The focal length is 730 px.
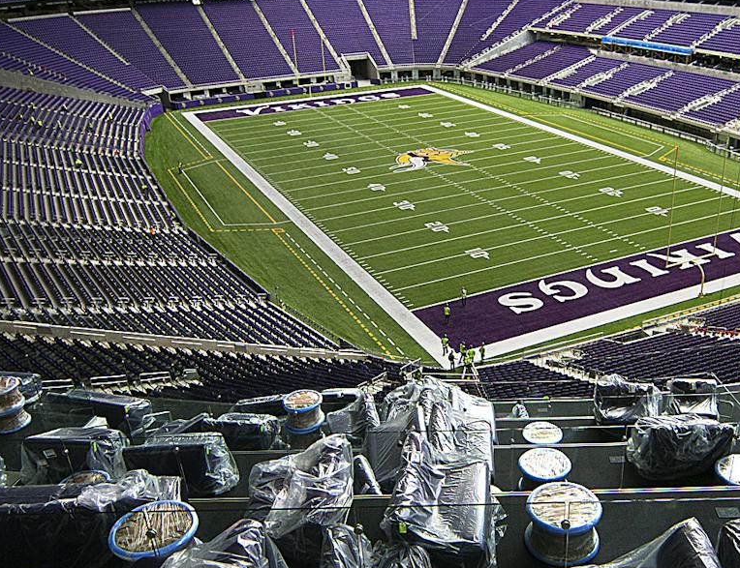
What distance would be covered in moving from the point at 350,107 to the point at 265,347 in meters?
32.9

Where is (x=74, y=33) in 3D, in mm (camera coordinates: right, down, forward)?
(-19299, -16409, 54507)

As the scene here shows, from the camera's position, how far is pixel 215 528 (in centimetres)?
567

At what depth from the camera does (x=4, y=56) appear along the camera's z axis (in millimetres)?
47761

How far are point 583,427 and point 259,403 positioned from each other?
4.98 metres

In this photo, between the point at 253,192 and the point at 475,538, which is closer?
the point at 475,538

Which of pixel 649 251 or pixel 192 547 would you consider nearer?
pixel 192 547

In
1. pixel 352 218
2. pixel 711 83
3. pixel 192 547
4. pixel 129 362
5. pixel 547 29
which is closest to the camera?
pixel 192 547

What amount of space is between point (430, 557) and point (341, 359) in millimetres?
13484

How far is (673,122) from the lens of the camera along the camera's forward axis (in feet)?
128

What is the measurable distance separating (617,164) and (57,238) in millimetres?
23805

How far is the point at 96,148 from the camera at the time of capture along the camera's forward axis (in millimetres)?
38572

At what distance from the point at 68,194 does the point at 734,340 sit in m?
25.1

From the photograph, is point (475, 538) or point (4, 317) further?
point (4, 317)

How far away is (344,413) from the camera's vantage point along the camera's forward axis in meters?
10.4

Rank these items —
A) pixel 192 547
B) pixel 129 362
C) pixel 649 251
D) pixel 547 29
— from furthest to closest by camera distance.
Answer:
pixel 547 29, pixel 649 251, pixel 129 362, pixel 192 547

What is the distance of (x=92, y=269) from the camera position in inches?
933

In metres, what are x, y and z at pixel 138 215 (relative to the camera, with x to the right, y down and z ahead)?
(-8.77, -2.51, 30.50)

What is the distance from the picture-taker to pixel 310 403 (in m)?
9.94

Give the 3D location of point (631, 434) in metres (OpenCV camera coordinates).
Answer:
(3.03, 1.75, 8.03)

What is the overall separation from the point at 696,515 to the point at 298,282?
21.1 m

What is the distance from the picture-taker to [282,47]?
5834 centimetres

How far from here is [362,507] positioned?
5.67 meters
